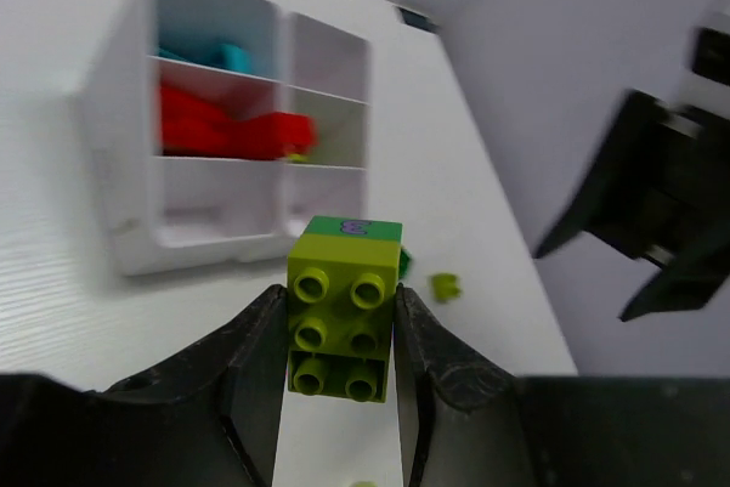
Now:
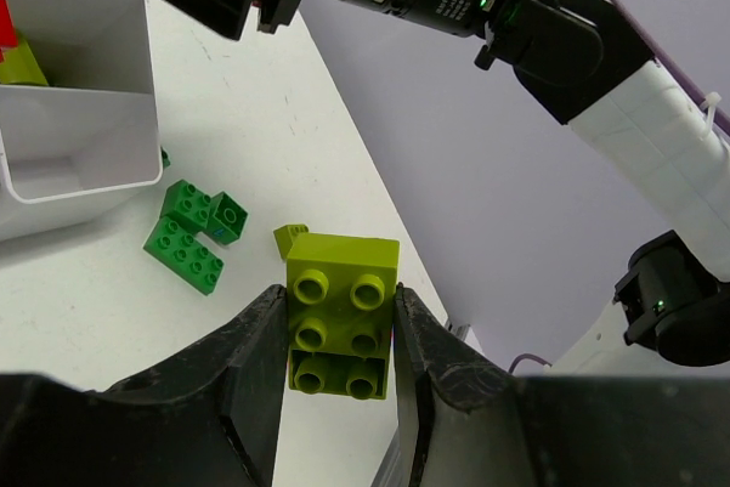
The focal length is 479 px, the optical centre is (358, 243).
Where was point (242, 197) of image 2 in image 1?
[409, 248]
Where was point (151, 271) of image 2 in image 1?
hidden
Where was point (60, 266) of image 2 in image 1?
hidden
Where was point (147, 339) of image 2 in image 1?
hidden
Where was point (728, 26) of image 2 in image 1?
out of view
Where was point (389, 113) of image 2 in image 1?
[539, 185]
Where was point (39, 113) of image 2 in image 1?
[301, 180]
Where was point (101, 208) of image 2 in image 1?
hidden
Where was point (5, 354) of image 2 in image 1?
hidden
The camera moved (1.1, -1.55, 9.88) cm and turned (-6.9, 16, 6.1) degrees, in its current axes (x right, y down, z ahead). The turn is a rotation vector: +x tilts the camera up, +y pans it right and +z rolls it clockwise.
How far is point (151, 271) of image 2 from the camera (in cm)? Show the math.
In image 1: hidden, so can't triangulate
Estimated depth ≈ 35.1 cm
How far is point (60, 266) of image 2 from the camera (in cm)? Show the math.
In image 1: hidden, so can't triangulate
Estimated depth ≈ 29.6 cm
